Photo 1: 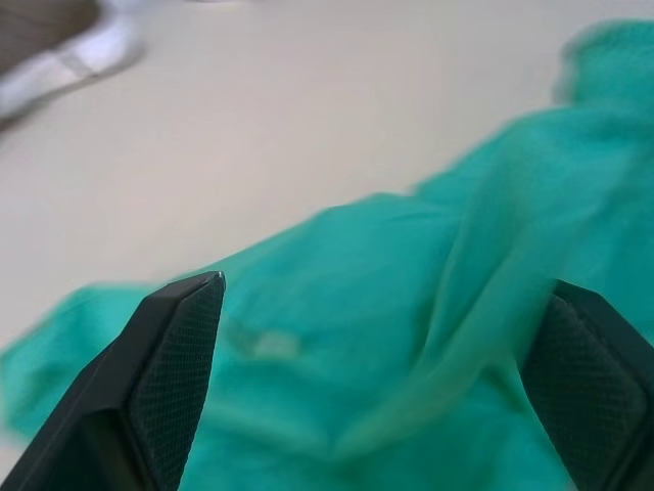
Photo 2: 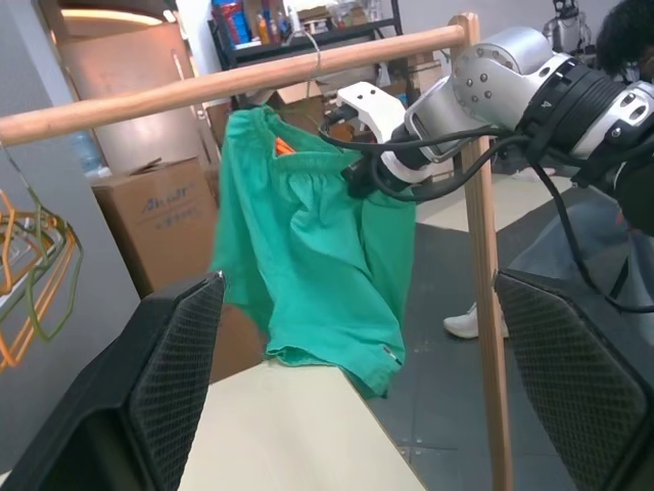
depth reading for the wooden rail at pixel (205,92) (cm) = 42.3
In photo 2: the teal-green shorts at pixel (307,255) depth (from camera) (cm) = 45.2
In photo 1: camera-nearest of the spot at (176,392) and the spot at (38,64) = spot at (176,392)
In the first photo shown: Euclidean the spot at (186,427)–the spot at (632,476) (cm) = 7.7
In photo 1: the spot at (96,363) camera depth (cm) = 6.5
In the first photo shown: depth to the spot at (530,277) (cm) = 8.3
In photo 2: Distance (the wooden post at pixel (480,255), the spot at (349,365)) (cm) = 32.1
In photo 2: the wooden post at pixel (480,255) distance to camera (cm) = 63.6
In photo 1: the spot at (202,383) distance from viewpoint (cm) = 8.8
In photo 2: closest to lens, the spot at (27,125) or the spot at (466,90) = spot at (466,90)
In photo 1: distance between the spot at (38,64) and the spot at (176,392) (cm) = 44.7
